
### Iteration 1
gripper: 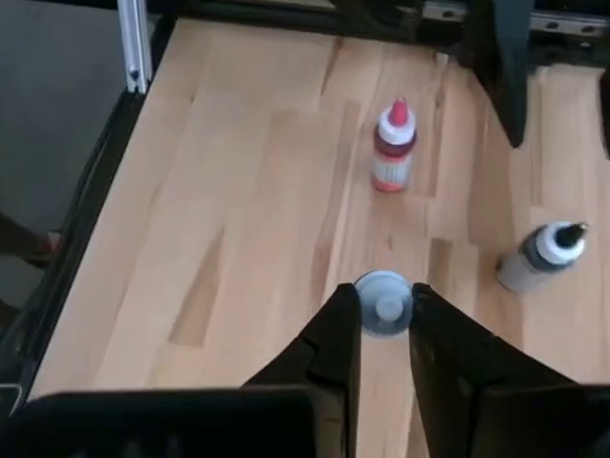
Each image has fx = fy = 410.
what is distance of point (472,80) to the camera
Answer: 41.8cm.
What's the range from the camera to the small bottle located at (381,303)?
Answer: 10.0cm.
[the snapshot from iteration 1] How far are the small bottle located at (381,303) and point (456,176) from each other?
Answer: 32.0cm.

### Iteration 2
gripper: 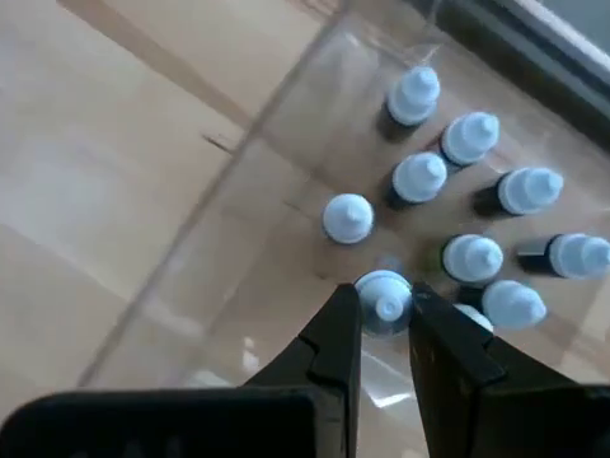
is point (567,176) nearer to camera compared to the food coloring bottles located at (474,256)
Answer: No.
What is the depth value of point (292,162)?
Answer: 18.7cm.
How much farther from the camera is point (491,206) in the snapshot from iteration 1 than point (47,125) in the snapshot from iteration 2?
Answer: 18.6cm.

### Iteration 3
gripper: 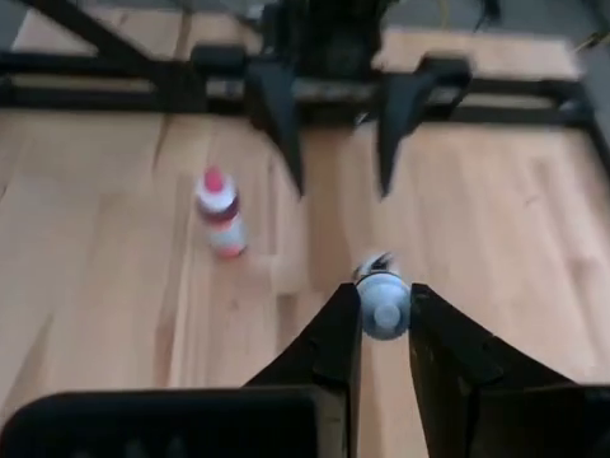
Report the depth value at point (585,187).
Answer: 46.7cm.
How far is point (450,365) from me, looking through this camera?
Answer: 6.7cm.

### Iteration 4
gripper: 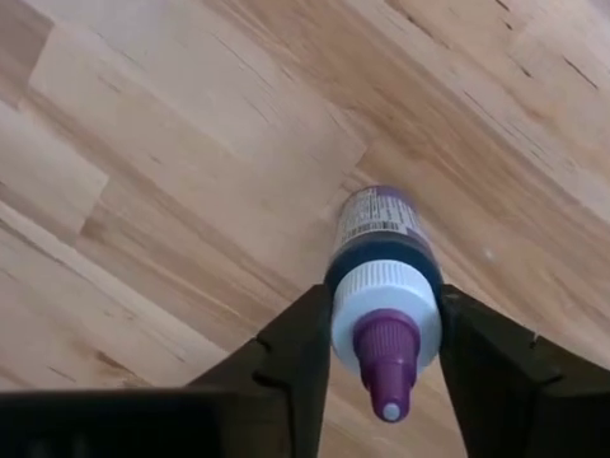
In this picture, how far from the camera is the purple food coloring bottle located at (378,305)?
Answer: 9.5cm.
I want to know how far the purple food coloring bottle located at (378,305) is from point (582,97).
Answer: 13.5cm.
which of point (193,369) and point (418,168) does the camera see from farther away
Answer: Point (193,369).
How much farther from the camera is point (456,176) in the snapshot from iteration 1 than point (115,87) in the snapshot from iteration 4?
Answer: 19.7cm.
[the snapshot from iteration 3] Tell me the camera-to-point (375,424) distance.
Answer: 34.1cm.
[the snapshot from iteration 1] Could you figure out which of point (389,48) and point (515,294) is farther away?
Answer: Point (389,48).
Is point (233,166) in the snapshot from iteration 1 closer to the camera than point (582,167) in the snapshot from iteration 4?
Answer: No.
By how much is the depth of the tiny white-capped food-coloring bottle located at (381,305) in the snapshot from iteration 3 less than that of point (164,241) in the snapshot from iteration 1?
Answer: 28.8cm.
